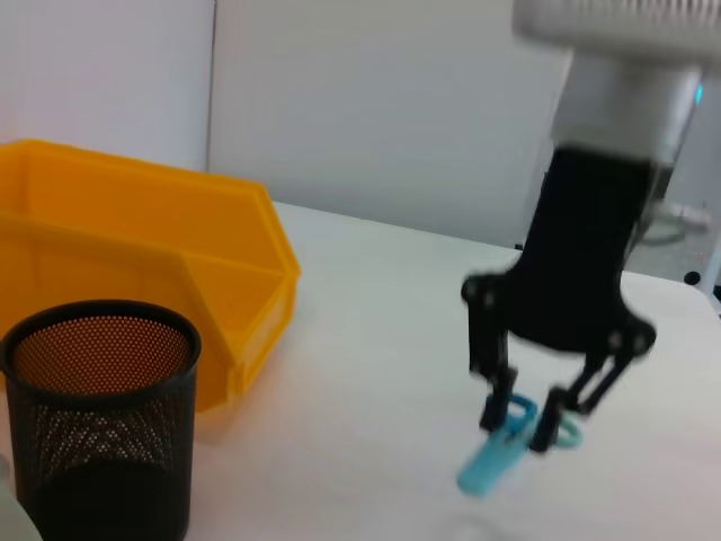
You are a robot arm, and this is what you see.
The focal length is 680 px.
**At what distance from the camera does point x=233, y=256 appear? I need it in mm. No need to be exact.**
506

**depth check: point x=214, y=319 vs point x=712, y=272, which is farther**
point x=712, y=272

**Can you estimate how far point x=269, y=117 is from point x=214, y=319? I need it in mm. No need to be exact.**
515

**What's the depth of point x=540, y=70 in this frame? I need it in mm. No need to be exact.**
775

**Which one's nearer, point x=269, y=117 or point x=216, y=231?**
point x=216, y=231

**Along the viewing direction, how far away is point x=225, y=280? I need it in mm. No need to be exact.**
509

